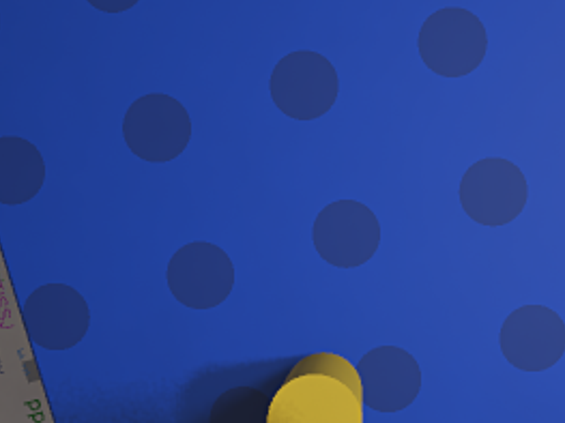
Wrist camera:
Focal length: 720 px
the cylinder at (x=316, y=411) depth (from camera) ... 22 centimetres
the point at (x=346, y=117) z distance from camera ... 28 centimetres
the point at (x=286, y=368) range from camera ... 28 centimetres
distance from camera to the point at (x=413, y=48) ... 28 centimetres
